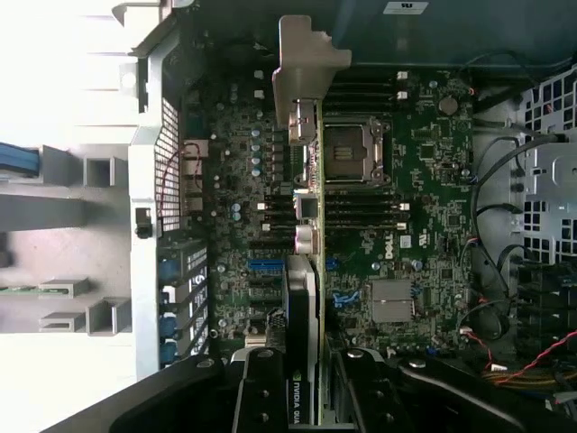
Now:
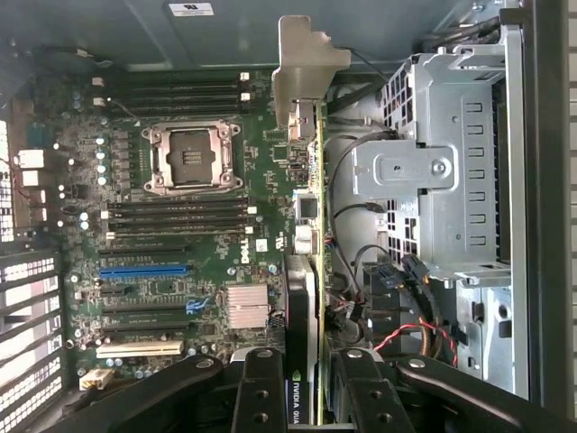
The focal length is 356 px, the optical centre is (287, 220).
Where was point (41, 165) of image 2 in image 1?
[206, 155]
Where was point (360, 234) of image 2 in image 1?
[496, 234]
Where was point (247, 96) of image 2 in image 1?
[405, 94]
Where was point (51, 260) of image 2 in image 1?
[205, 249]
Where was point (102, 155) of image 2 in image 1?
[257, 147]
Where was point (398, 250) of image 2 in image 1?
[544, 250]
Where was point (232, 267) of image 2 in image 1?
[376, 262]
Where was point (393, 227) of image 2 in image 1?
[536, 228]
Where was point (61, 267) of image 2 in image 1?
[208, 257]
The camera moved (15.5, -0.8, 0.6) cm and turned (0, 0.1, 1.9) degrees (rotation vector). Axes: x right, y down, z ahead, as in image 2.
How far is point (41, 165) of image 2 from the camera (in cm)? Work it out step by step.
Same point in image 1: (206, 155)
Lens distortion: small
Corrected for the turn = (206, 155) rotated by (0, -0.1, -1.9) degrees = (203, 158)
Shift in x = 203 − 41 = 162 px
Pixels from centre = 203 − 287 = -84 px
Depth = (focal length × move right − pixels from centre × move ahead) ÷ shift = (356 × 15.5 − (-84) × 0.6) ÷ 162 = (5518 − (-50.4)) ÷ 162 = 5568.4 ÷ 162 = 34.4 cm
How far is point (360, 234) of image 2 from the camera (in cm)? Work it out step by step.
Same point in image 1: (496, 234)
Lens distortion: small
Corrected for the turn = (496, 234) rotated by (0, -0.1, -1.9) degrees = (496, 227)
Shift in x = 496 − 360 = 136 px
Pixels from centre = 496 − 287 = 209 px
Depth = (focal length × move right − pixels from centre × move ahead) ÷ shift = (356 × 15.5 − 209 × 0.6) ÷ 136 = (5518 − 125.4) ÷ 136 = 5392.6 ÷ 136 = 39.7 cm
